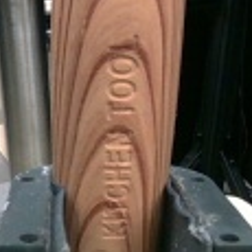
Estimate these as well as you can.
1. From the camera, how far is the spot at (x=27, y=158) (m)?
Approx. 0.183 meters
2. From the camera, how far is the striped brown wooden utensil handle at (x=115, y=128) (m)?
Approx. 0.091 meters
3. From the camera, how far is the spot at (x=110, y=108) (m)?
Approx. 0.090 meters
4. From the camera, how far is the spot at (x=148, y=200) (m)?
Approx. 0.095 meters
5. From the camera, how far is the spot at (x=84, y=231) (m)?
Approx. 0.095 meters
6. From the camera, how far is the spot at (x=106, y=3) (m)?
Approx. 0.085 meters
